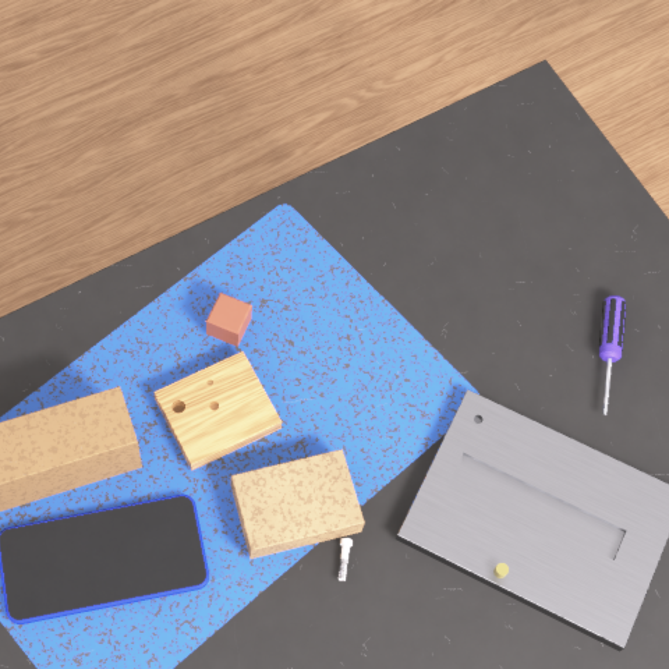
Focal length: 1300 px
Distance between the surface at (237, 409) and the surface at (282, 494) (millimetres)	84 mm
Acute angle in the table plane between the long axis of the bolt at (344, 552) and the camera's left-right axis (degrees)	83 degrees
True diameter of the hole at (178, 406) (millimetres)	11 mm
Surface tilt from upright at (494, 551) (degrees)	90 degrees
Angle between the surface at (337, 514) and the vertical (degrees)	90 degrees
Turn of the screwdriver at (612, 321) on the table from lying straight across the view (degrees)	80 degrees
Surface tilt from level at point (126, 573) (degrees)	0 degrees
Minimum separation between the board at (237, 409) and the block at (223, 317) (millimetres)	11 mm
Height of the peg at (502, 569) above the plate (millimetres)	10 mm
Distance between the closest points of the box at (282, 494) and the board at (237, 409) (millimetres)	26 mm
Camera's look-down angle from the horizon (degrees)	66 degrees
